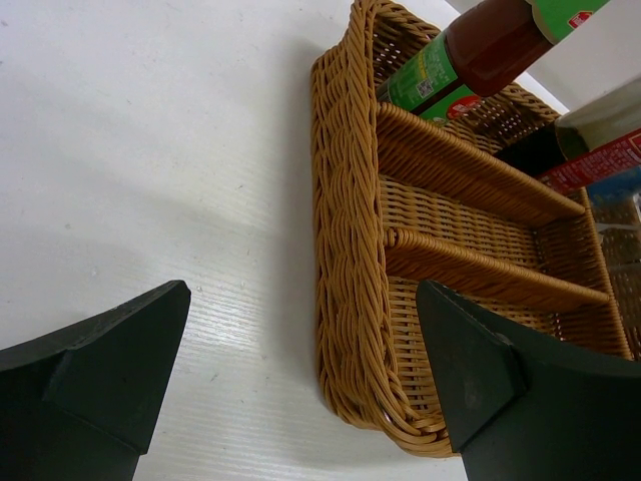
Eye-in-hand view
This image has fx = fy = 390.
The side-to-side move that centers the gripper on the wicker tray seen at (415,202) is 9 cm to the right.
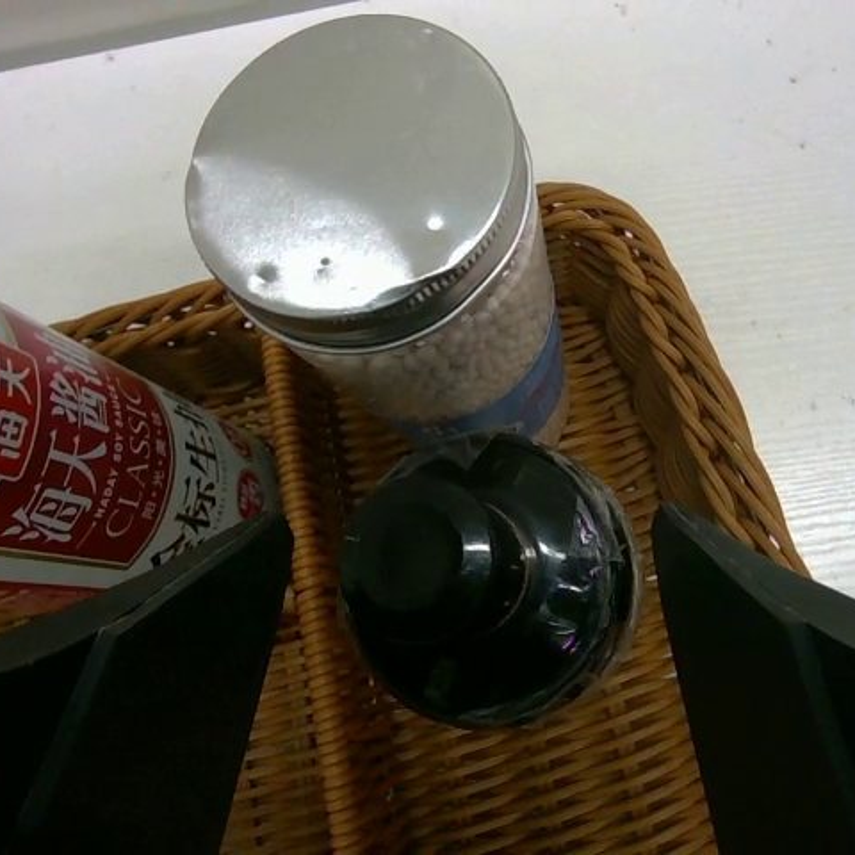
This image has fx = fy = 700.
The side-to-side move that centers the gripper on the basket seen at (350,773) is 3 cm to the left.
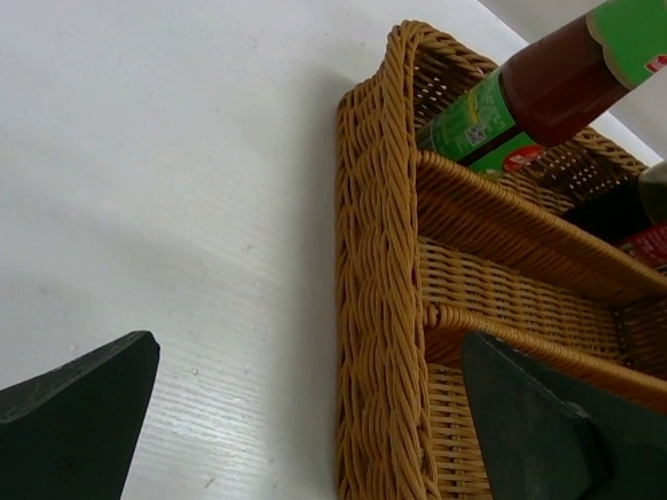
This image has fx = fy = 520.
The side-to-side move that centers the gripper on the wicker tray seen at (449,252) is 8 cm to the right.
